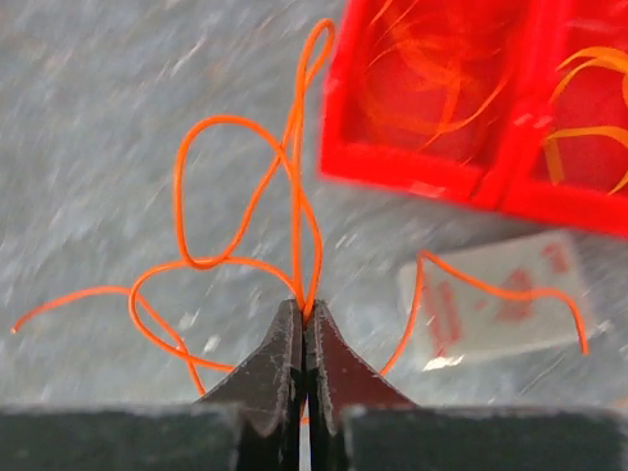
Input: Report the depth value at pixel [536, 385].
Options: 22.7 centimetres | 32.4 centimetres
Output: 32.4 centimetres
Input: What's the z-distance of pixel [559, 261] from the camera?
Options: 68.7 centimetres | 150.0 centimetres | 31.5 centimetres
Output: 31.5 centimetres
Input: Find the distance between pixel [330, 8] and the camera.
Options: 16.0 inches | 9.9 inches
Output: 16.0 inches
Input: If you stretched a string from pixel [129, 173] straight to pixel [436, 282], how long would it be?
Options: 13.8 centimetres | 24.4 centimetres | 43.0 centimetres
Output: 24.4 centimetres
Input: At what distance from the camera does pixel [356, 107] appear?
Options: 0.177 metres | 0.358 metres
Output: 0.358 metres
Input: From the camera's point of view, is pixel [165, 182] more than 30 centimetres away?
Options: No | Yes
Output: Yes
